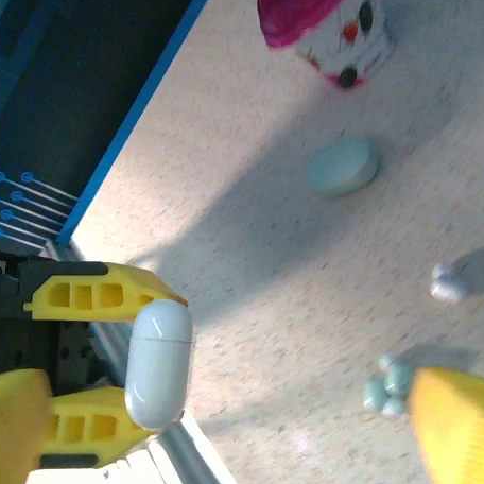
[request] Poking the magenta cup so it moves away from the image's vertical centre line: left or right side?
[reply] left
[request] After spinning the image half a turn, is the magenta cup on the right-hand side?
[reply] no
